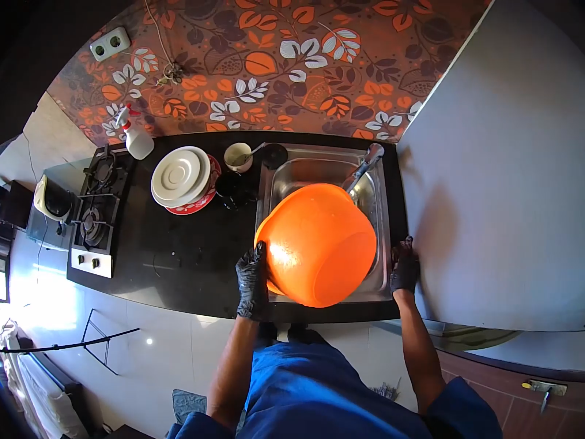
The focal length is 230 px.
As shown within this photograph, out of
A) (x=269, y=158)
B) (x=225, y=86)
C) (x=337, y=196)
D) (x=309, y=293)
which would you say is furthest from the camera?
(x=269, y=158)

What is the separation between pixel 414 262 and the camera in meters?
0.59

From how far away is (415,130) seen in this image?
1.953ft

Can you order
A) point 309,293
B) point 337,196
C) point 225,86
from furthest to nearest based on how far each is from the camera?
point 225,86, point 337,196, point 309,293

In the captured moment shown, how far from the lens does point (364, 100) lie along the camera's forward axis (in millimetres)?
579

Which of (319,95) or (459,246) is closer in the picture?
(459,246)

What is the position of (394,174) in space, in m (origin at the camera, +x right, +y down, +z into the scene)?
(0.355, -0.161, 0.723)

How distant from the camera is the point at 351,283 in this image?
0.39 m

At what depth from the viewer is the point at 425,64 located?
1.326 ft

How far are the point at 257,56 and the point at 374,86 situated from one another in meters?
0.33

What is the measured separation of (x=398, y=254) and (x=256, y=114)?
63.0cm

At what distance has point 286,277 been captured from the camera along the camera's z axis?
0.37 metres

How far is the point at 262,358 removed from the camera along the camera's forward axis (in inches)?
20.39

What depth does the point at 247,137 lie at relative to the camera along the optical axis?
86.3 cm

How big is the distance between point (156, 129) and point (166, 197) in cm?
36.0

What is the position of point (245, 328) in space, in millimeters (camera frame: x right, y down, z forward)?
(-87, 193, 363)

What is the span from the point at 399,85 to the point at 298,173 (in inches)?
42.54

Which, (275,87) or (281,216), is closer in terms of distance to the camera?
(281,216)

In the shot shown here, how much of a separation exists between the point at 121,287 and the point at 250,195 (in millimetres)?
563

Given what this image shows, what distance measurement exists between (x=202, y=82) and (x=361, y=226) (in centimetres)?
57.8

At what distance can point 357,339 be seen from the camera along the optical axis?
51.29 inches

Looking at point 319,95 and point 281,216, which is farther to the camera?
point 319,95

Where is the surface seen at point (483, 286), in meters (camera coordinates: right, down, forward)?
(0.381, 0.133, 0.316)
